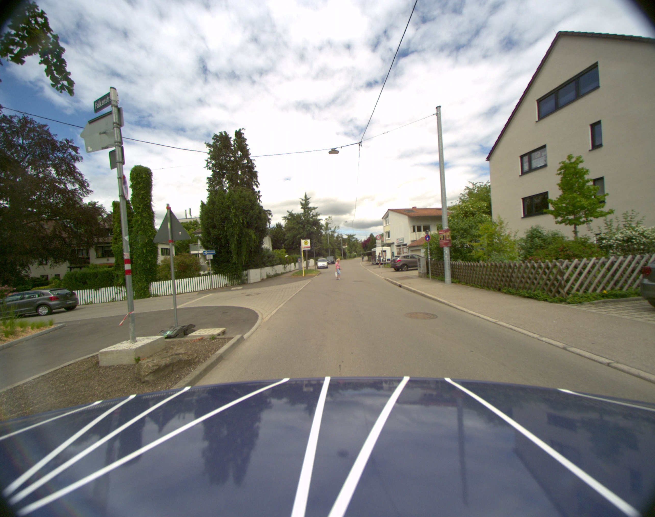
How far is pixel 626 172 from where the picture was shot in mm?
10562

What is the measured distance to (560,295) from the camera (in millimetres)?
6094

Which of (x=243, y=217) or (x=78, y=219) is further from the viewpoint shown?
(x=78, y=219)

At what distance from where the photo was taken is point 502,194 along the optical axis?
16.6 m

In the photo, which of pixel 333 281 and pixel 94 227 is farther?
pixel 94 227

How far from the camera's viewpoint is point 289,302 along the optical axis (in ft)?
31.4

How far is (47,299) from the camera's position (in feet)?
42.0

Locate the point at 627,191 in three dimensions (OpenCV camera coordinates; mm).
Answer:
(13650, -3028, 10598)

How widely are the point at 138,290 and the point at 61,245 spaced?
20.5 meters

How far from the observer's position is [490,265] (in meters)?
9.29

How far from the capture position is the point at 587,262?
6622 millimetres

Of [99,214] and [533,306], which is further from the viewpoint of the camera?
[99,214]

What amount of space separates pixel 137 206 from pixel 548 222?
25993 mm

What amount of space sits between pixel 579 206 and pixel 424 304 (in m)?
6.36

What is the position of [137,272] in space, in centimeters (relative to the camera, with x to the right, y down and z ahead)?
(-1296, 95, 1596)

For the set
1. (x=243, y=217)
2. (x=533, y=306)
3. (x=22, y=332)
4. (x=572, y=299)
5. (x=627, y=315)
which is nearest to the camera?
(x=627, y=315)

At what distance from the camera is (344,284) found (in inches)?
613

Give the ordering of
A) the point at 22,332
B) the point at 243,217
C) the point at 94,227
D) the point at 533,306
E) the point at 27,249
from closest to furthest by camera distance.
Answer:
the point at 533,306, the point at 22,332, the point at 243,217, the point at 27,249, the point at 94,227

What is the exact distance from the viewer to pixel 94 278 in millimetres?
15950

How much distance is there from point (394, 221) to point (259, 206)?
29.0 meters

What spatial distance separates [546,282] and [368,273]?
18.1 meters

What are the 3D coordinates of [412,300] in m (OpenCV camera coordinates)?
(3.51, 1.72, 9.54)

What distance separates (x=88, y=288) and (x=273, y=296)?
13.9 metres
